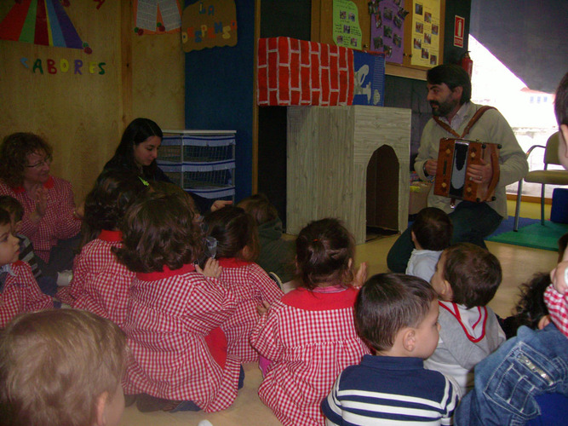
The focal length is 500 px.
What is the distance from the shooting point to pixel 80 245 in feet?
8.25

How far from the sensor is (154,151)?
3.35 meters

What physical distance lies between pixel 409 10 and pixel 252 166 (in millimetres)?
3277

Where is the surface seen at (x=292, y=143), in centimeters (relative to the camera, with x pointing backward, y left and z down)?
(-479, -8, -66)

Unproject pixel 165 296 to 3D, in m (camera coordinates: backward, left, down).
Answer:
(-1.87, 0.44, 0.31)

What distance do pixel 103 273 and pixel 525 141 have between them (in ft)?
26.1

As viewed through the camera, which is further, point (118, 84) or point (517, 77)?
point (517, 77)

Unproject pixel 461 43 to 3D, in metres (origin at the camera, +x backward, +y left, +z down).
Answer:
(-7.45, -2.64, -2.53)

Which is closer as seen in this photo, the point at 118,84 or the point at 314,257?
the point at 314,257

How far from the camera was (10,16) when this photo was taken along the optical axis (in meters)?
3.37

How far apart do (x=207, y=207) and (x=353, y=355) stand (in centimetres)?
207

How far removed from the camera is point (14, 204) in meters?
2.32

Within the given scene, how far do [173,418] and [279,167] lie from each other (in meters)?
3.20

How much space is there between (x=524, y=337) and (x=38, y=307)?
204cm

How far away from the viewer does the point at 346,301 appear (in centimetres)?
180

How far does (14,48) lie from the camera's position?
345cm

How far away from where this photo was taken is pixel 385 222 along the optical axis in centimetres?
525

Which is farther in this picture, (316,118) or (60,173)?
(316,118)

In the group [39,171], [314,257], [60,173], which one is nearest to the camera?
[314,257]

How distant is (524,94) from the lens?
8.18m

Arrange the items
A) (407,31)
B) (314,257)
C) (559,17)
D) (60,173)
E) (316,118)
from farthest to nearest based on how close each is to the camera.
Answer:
(559,17) > (407,31) > (316,118) > (60,173) > (314,257)

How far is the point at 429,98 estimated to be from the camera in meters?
3.29

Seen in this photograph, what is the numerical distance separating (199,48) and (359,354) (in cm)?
351
